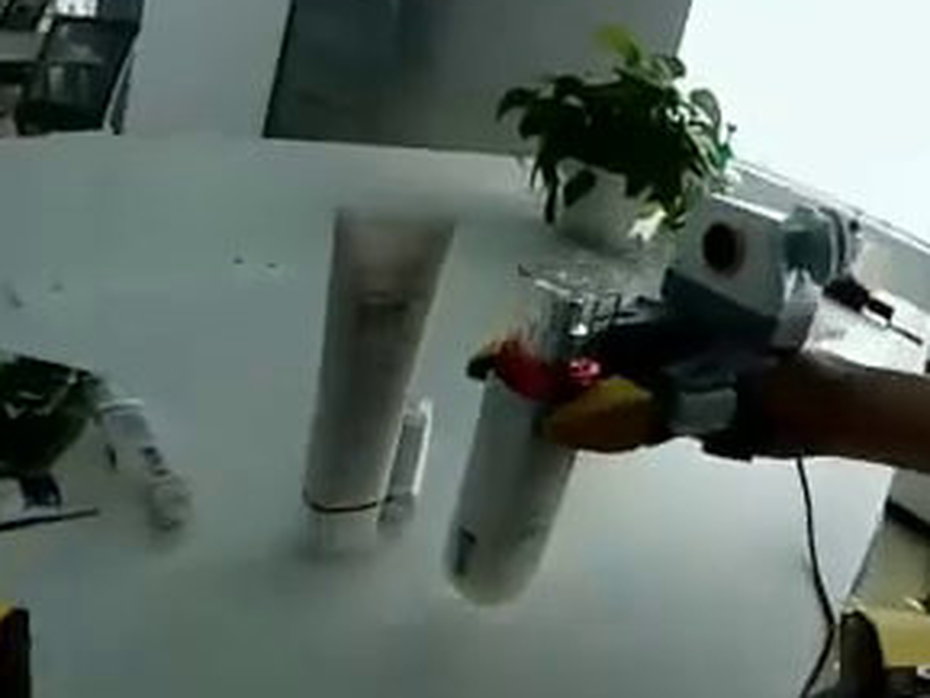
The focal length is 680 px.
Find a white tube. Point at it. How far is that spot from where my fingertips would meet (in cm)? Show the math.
Where the fingertips would meet: pixel (428, 577), depth ≈ 12.4 cm
White tube: pixel (516, 474), depth ≈ 28.3 cm
Ahead = object depth - fingertip depth = 28.3 - 12.4 = 15.9 cm
Right of the fingertips ≈ 3.4 cm
Down from the fingertips ≈ 1.7 cm
Distance = √(ahead² + right² + down²) = √(15.9² + 3.4² + 1.7²) = 16.3 cm
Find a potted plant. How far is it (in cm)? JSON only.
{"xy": [632, 146], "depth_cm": 101.9}
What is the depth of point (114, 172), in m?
0.85
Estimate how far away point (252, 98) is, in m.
3.00
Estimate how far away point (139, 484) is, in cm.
32.3
